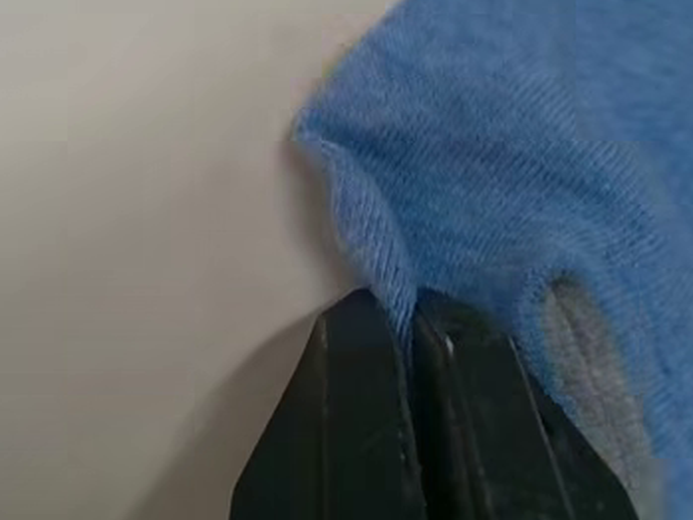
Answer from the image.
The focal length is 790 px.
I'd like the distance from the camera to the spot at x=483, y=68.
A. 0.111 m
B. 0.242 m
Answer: A
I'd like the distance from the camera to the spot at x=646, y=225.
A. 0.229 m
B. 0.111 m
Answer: B
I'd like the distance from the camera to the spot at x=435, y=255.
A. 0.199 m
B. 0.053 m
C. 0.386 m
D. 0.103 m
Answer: D
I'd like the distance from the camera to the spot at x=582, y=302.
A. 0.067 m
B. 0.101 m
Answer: B
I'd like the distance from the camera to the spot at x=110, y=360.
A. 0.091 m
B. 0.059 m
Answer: A
